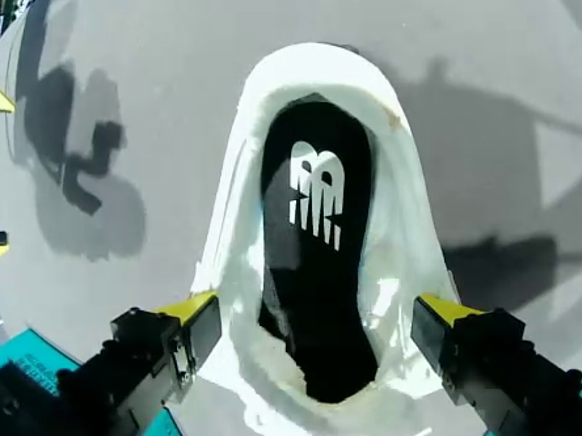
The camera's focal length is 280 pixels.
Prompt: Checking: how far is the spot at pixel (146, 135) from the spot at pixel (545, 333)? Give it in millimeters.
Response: about 427 millimetres

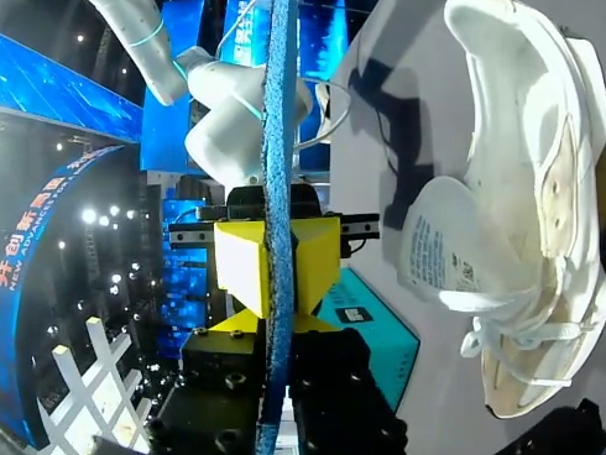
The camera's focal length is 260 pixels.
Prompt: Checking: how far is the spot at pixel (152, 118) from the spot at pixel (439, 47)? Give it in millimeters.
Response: about 2368 millimetres

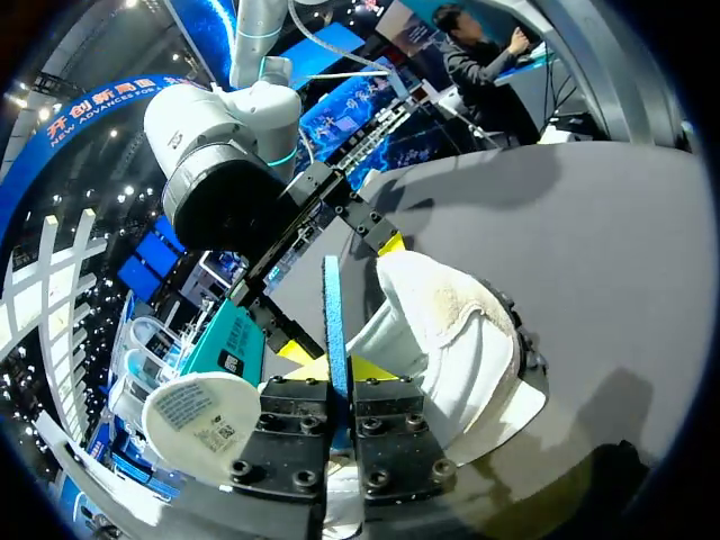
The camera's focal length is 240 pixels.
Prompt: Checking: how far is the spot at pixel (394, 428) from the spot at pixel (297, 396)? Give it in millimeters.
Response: about 35 millimetres

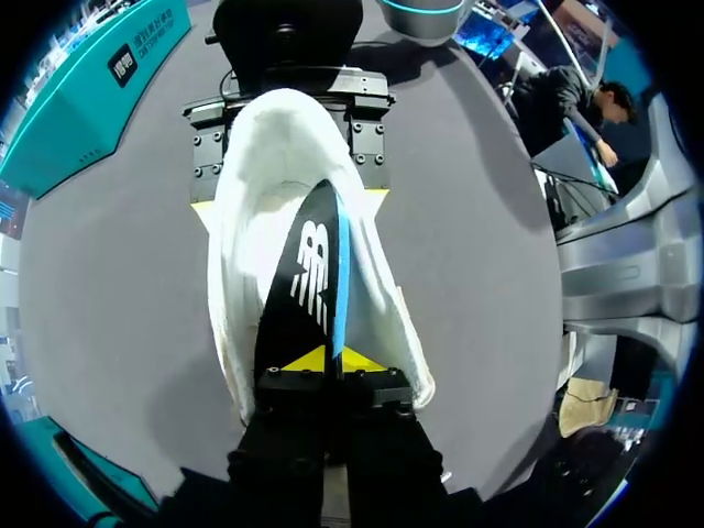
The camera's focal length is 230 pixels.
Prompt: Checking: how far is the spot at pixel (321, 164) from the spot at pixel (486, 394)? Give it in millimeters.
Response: about 268 millimetres

